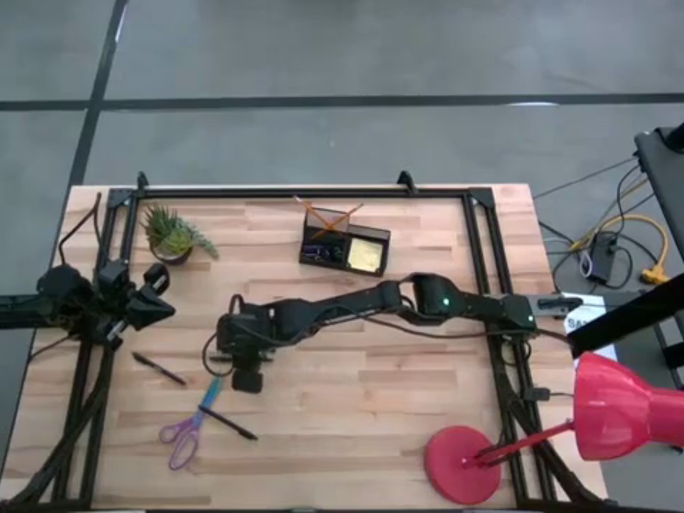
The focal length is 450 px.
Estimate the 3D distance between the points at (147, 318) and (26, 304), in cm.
24.7
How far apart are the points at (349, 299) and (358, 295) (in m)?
0.017
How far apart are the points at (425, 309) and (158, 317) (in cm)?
45.8
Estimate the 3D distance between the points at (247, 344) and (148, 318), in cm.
18.2
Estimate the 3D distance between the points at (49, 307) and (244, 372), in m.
0.390
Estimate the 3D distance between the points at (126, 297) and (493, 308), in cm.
68.1
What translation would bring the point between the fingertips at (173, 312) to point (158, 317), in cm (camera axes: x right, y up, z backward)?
-2.6, -0.8, -0.4
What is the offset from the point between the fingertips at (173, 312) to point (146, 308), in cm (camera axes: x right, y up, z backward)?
-4.7, 0.8, 0.1
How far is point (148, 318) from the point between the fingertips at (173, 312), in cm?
4.9
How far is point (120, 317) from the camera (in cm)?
79.6
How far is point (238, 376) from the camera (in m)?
0.904
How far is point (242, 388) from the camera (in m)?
0.900
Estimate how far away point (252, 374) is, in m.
0.918
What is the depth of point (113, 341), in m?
0.788
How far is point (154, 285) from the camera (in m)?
0.859
